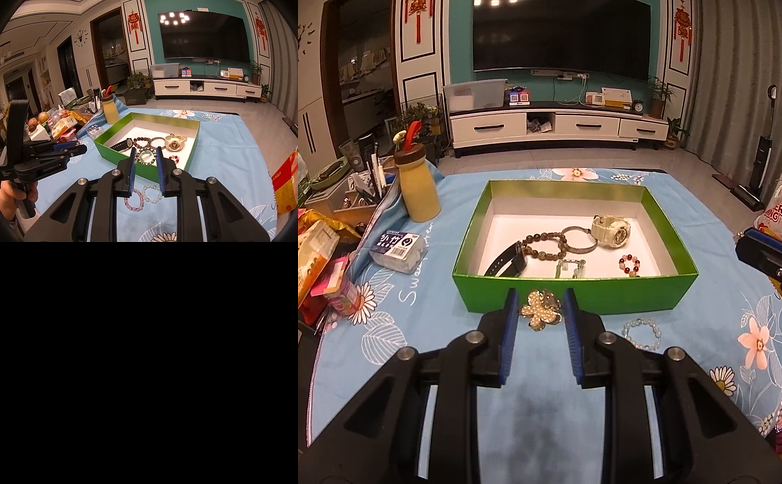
Input: How far back from the lens is the spot at column 127, row 103? Tell me briefly.
Output: Looks like 2.01 m.
Input: how far away is the spot at column 82, row 73 from the spot at column 127, row 103
Tell me briefly.
Output: About 1.82 m apart.
Input: Can you tell me whether the spot at column 92, row 171 or the spot at column 214, row 136 is closer to the camera? Answer in a sentence.
Output: The spot at column 92, row 171 is closest.
Input: I'm checking: the spot at column 120, row 44 further than 6.6 m from the camera?
Output: nope
